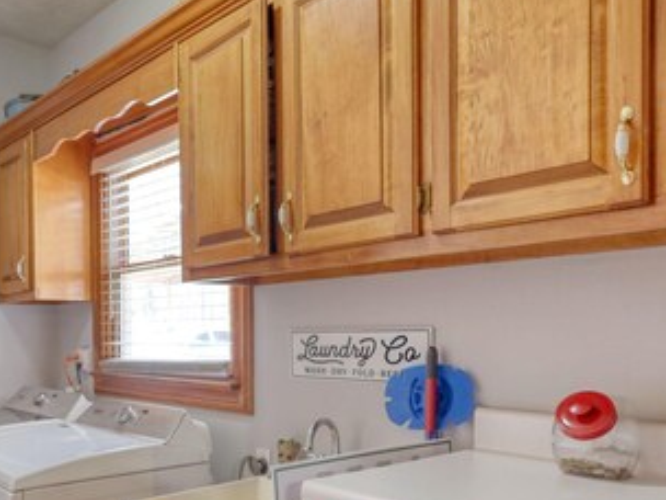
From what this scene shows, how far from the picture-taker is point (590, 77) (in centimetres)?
114

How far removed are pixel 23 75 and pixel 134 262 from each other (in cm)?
124

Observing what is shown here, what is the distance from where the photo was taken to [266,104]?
1614mm

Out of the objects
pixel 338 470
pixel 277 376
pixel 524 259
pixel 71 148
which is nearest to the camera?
pixel 338 470

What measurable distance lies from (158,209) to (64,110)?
498mm

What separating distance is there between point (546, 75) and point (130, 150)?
71.1 inches

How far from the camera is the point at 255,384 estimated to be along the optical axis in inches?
79.8

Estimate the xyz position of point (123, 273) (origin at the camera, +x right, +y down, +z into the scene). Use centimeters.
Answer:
(-88, 9, 264)

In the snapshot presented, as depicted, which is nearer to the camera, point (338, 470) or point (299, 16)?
point (338, 470)

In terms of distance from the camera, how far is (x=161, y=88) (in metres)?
1.96

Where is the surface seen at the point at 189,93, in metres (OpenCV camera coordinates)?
(-0.40, -0.43, 1.83)

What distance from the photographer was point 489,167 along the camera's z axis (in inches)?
48.5

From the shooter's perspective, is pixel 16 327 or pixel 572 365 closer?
pixel 572 365

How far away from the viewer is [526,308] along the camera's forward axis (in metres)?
1.51

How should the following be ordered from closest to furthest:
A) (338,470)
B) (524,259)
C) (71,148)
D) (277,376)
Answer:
(338,470) → (524,259) → (277,376) → (71,148)

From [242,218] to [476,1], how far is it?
0.68m

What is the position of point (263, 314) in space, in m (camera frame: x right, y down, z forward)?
(-0.22, 0.20, 2.03)

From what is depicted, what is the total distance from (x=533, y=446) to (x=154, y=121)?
68.3 inches

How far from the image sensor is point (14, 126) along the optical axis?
2.65 metres

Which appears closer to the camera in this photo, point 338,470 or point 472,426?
point 338,470

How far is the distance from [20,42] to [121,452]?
2.27m

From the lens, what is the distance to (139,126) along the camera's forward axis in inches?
99.4

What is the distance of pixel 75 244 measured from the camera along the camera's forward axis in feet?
8.81
